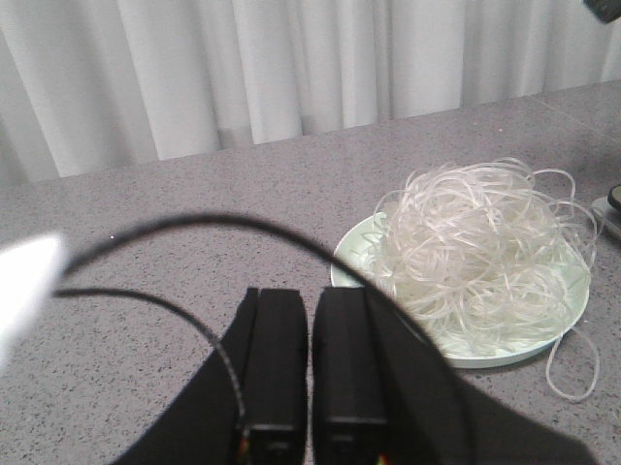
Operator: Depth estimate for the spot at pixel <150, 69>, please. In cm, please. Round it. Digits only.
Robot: 58
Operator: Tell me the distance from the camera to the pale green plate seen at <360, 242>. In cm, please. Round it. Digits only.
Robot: 42
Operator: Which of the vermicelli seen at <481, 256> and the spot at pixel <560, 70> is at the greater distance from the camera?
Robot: spot at pixel <560, 70>
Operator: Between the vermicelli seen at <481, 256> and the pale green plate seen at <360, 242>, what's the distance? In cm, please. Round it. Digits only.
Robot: 13
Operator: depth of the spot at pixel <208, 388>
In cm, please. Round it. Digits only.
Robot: 7
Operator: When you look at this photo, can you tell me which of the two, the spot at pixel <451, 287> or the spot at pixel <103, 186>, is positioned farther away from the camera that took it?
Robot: spot at pixel <103, 186>
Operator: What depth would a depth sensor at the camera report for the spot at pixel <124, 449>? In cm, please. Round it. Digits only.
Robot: 29
